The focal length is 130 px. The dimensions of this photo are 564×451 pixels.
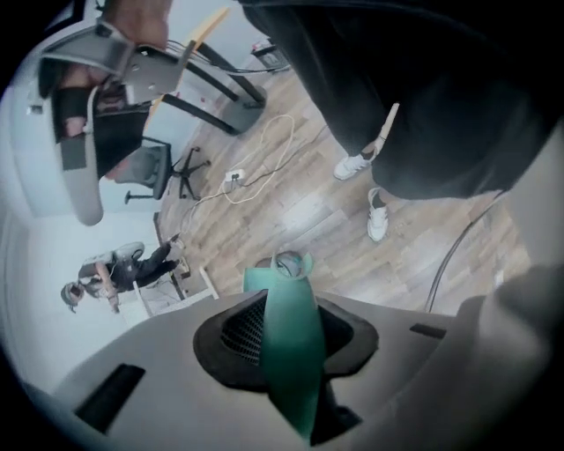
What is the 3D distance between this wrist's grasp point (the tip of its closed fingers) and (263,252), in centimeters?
89.0

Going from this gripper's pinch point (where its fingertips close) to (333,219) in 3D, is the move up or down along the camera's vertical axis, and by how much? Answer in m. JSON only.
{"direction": "up", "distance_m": 0.084}

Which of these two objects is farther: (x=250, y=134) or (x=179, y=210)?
(x=179, y=210)

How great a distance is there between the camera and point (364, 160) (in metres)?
0.587

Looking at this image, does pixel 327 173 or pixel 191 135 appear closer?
pixel 327 173

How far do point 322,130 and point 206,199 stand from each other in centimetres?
120.5

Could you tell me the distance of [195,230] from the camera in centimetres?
137.5

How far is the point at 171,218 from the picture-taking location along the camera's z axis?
1687 mm

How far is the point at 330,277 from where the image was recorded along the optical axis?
78.0cm

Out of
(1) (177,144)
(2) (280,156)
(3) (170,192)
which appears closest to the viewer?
(2) (280,156)

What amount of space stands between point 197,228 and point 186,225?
296 millimetres

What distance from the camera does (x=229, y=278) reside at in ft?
3.840

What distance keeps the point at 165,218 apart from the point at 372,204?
2741 millimetres

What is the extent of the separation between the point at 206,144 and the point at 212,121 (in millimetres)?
488

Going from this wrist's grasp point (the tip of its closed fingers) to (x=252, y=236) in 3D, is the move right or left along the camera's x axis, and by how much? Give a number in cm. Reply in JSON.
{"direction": "left", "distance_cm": 24.2}

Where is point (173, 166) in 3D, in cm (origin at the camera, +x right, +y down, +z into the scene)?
(-118.0, -63.7, 112.0)

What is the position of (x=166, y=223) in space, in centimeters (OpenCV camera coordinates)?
(-196.2, -2.8, 181.2)

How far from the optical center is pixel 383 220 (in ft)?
1.948

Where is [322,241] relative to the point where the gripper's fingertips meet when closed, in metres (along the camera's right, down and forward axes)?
(0.238, 0.050, 0.679)

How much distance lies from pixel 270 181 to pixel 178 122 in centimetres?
153.8

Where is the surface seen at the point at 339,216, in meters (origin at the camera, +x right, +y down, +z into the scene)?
(0.334, -0.051, 0.740)

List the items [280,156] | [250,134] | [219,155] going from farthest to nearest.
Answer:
1. [219,155]
2. [250,134]
3. [280,156]

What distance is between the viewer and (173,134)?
1.204 metres

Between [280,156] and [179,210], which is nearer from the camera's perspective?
[280,156]

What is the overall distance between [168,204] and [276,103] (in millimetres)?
2073

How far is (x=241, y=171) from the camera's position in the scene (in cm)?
98.6

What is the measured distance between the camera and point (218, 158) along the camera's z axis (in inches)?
44.90
